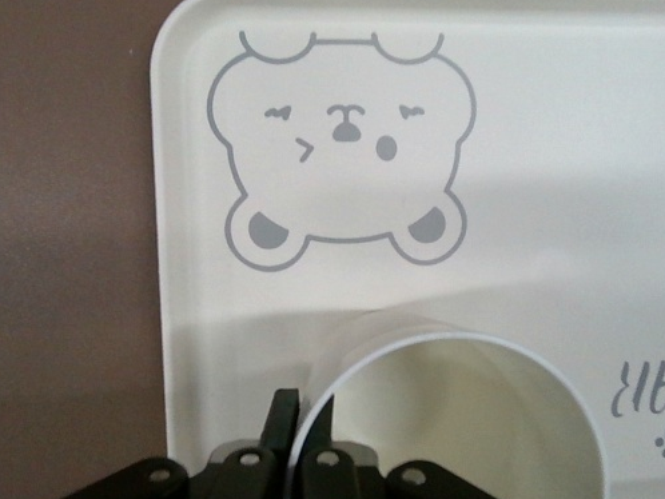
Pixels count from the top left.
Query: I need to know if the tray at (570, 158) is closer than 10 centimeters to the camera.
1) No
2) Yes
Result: 1)
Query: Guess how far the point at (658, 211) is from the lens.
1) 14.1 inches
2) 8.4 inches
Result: 2)
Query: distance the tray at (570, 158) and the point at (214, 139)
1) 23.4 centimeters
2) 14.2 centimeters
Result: 2)
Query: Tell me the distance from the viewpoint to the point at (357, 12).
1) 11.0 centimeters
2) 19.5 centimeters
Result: 2)
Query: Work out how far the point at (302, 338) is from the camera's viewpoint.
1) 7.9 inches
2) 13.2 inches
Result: 1)
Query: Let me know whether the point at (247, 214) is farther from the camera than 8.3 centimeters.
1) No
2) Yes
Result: 2)
